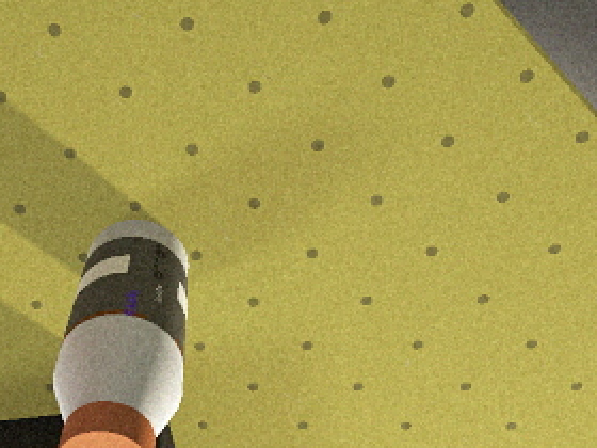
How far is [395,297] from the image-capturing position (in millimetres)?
332

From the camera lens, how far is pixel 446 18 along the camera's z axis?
274 millimetres

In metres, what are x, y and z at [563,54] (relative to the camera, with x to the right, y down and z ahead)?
(0.317, -0.209, 0.953)

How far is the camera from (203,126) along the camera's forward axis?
0.926ft

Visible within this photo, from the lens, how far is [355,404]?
361mm

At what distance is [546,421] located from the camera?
378 millimetres

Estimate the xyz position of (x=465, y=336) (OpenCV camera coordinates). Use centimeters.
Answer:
(7.5, 5.2, 34.7)

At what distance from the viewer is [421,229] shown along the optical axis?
31.7cm

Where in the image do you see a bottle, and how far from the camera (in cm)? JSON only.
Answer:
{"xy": [122, 359], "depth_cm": 22.2}

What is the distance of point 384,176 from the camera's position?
11.91 inches

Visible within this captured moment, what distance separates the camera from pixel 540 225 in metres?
0.32
